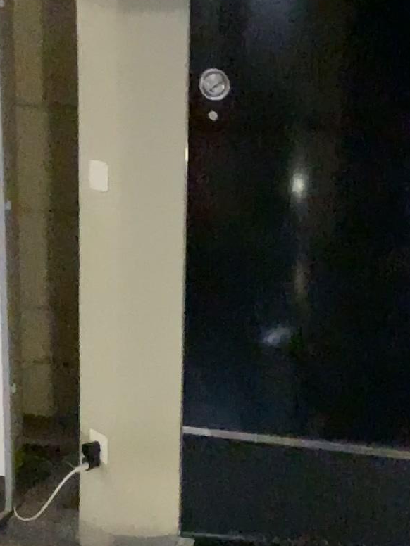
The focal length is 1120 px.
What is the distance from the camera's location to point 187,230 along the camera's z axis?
9.98 feet

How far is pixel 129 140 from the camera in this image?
9.97 feet

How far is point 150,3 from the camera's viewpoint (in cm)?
293

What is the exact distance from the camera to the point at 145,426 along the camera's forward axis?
10.6 feet

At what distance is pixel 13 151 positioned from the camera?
3639 millimetres

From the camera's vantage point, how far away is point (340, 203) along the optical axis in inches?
114

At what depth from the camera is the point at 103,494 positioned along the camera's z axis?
11.2 feet

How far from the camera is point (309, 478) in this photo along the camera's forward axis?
308 centimetres
